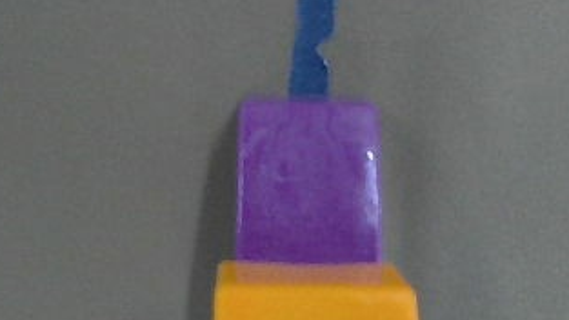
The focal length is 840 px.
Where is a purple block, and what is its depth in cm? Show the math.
Location: (306, 170)
Endpoints: (239, 180), (377, 180)
Size in the image = 377 − 239 = 138 px
True size ≈ 3.0 cm
Depth = focal length × true size / size in the image = 840 × 3.0 / 138 = 18.3 cm
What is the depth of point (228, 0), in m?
0.209
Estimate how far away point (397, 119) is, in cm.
20.8
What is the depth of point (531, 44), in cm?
20.6
